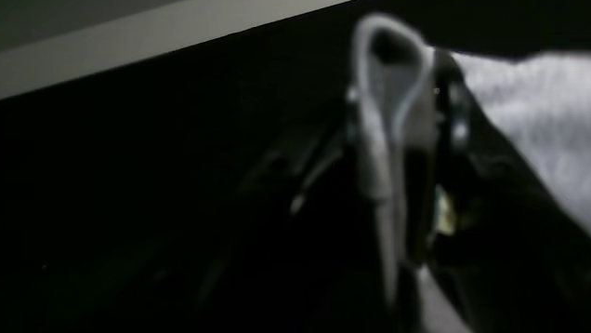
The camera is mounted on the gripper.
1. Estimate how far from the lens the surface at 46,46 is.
46.5 centimetres
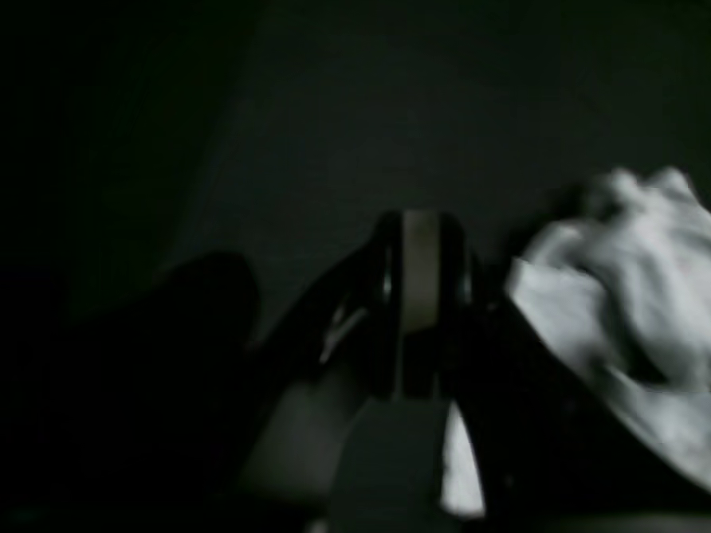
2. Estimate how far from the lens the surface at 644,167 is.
37.2 centimetres
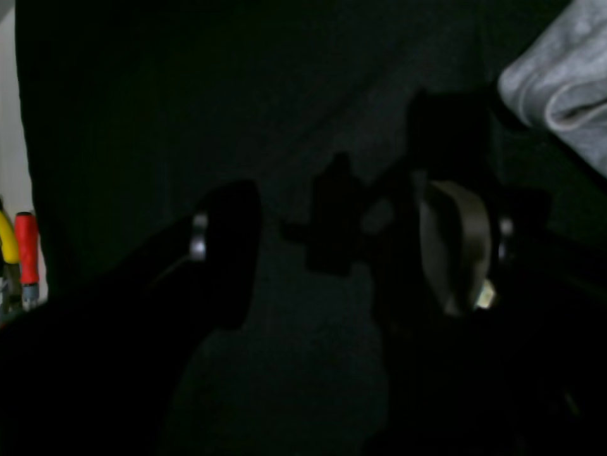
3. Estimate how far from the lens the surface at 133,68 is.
32.2 centimetres
